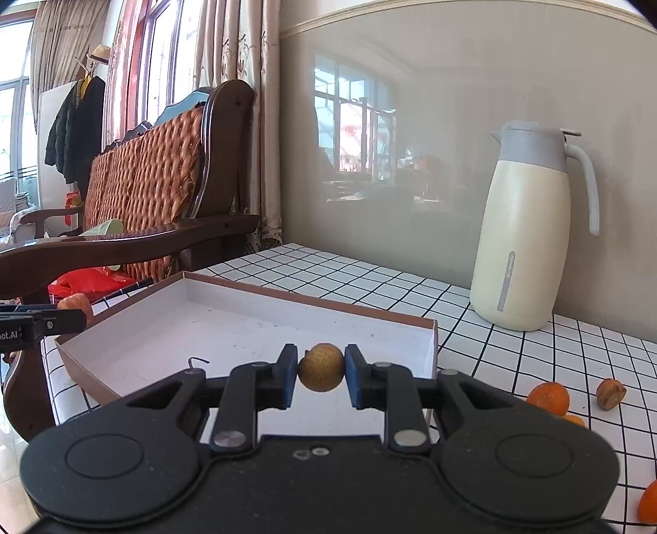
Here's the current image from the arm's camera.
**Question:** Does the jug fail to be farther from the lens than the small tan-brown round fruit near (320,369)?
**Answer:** no

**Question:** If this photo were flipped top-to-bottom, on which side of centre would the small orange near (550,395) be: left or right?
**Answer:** right

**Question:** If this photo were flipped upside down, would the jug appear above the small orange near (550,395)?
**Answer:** no

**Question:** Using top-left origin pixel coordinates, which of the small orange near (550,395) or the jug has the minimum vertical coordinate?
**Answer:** the jug

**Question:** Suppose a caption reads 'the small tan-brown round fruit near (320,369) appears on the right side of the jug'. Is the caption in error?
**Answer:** yes

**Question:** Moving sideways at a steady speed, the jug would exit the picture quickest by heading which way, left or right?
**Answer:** right

